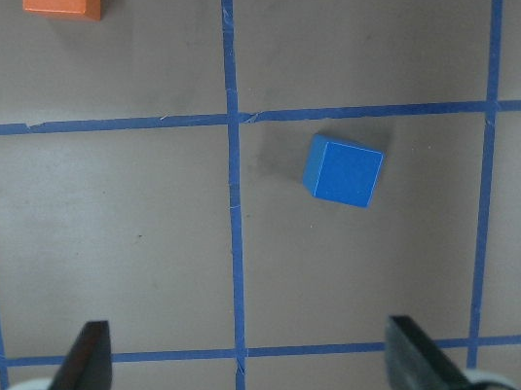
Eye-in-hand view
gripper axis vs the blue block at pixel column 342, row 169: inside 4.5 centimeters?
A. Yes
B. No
B
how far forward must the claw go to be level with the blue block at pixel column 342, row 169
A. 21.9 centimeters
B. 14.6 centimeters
A
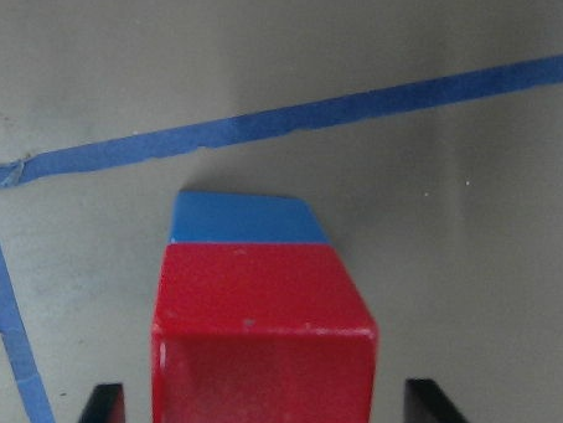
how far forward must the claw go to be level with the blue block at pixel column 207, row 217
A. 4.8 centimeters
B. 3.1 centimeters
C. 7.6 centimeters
B
